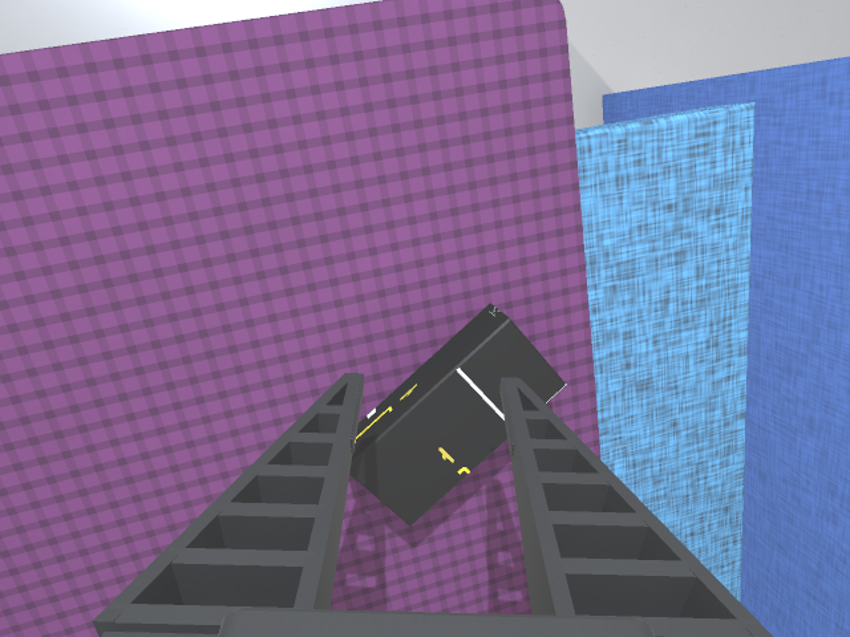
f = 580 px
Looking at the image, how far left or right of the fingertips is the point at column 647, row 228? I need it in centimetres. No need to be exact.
9 cm to the right

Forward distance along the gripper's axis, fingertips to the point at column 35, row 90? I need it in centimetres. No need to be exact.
4 cm

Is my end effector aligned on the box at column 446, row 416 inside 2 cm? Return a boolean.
false

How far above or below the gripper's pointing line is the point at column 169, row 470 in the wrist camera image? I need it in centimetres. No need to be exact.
5 cm down

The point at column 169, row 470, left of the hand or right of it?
left

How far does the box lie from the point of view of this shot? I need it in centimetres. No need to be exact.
21 cm

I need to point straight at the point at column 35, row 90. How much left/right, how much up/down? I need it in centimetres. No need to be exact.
12 cm to the left, 7 cm up

